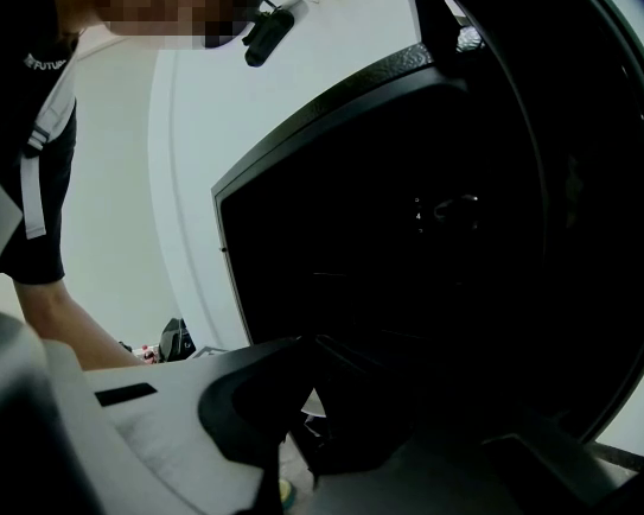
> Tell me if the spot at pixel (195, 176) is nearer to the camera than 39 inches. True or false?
true
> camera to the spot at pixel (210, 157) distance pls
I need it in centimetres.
approximately 55.7 centimetres
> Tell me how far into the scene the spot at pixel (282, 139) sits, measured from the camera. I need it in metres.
approximately 0.145 metres
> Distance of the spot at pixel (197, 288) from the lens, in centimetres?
approximately 58.2 centimetres
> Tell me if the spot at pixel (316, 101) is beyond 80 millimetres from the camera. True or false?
true
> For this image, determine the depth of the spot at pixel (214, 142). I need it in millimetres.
approximately 555 millimetres
